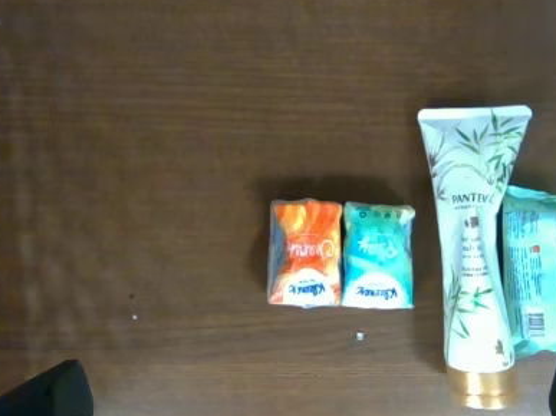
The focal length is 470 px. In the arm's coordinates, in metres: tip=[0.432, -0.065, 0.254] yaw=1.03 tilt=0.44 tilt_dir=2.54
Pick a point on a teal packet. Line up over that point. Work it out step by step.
Teal packet: at (378, 224)
Where the gripper would land: (314, 261)
Error right in the image: about 0.044 m
Error up in the image: about 0.026 m
Image right, in the arm's axes = (cos(yaw), sin(yaw)) = (cos(1.03), sin(1.03)) = (0.515, 0.857)
Image up, in the arm's axes = (-sin(yaw), cos(yaw)) = (-0.857, 0.515)
Move = error right * image right + error up * image up = 0.044 * (0.515, 0.857) + 0.026 * (-0.857, 0.515) = (0.000, 0.051) m
Goal = tip + move = (0.432, -0.065) + (0.000, 0.051) = (0.432, -0.014) m
Distance to move = sqrt(0.000^2 + 0.051^2) = 0.051 m
Lined up before the move (within 0.02 m)? 0.051 >= 0.02, so no
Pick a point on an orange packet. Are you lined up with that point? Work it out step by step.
Orange packet: at (305, 246)
Where the gripper would land: (314, 261)
Error right in the image: about -0.006 m
Error up in the image: about 0.010 m
Image right, in the arm's axes = (cos(yaw), sin(yaw)) = (cos(1.03), sin(1.03)) = (0.515, 0.857)
Image up, in the arm's axes = (-sin(yaw), cos(yaw)) = (-0.857, 0.515)
Move = error right * image right + error up * image up = -0.006 * (0.515, 0.857) + 0.010 * (-0.857, 0.515) = (-0.012, 0.000) m
Goal = tip + move = (0.432, -0.065) + (-0.012, 0.000) = (0.420, -0.065) m
Distance to move = sqrt((-0.012)^2 + 0.000^2) = 0.012 m
Lined up (within 0.02 m)? 0.012 < 0.02, so yes
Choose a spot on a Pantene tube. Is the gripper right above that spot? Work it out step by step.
Pantene tube: at (471, 136)
Where the gripper would land: (314, 261)
Error right in the image: about 0.108 m
Error up in the image: about 0.087 m
Image right, in the arm's axes = (cos(yaw), sin(yaw)) = (cos(1.03), sin(1.03)) = (0.515, 0.857)
Image up, in the arm's axes = (-sin(yaw), cos(yaw)) = (-0.857, 0.515)
Move = error right * image right + error up * image up = 0.108 * (0.515, 0.857) + 0.087 * (-0.857, 0.515) = (-0.019, 0.137) m
Goal = tip + move = (0.432, -0.065) + (-0.019, 0.137) = (0.413, 0.072) m
Distance to move = sqrt((-0.019)^2 + 0.137^2) = 0.138 m
Lined up (within 0.02 m)? 0.138 >= 0.02, so no
